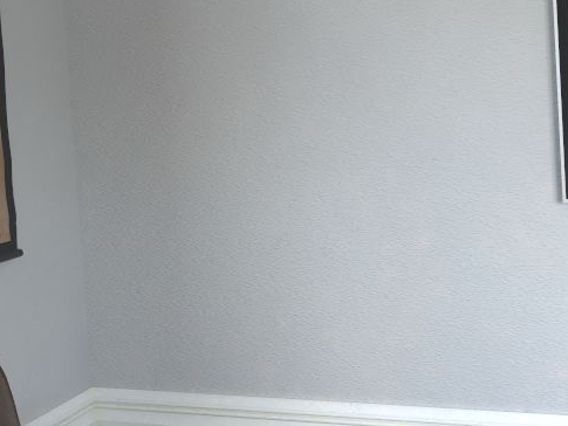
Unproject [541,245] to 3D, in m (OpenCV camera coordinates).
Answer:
(0.73, 0.09, 2.97)

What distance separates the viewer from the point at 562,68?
283cm

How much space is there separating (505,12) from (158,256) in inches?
53.4

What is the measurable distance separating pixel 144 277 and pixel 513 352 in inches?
47.5

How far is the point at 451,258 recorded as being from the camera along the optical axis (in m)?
3.07

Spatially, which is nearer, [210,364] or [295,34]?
[295,34]

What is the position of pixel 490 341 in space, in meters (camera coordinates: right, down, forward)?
(0.60, 0.37, 3.06)

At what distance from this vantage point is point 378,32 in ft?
9.98

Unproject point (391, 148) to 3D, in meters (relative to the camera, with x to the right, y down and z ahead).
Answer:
(0.32, -0.19, 3.08)

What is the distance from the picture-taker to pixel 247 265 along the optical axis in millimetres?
3305

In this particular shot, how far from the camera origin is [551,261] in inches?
117

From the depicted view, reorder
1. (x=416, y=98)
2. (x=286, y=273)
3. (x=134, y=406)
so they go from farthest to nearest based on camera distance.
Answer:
(x=134, y=406)
(x=286, y=273)
(x=416, y=98)

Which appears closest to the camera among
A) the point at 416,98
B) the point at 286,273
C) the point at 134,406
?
the point at 416,98

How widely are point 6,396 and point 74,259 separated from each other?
1.34 m

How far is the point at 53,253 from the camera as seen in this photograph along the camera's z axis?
3361 millimetres

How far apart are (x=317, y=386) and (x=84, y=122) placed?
3.77 ft

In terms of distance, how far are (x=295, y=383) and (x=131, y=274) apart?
652mm

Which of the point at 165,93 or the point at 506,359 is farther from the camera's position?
the point at 165,93

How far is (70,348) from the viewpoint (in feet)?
11.4

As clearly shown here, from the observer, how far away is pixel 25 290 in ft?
10.6

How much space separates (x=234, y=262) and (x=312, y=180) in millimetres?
377

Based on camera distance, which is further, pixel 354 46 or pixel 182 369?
pixel 182 369

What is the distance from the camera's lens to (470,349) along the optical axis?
3.09 meters
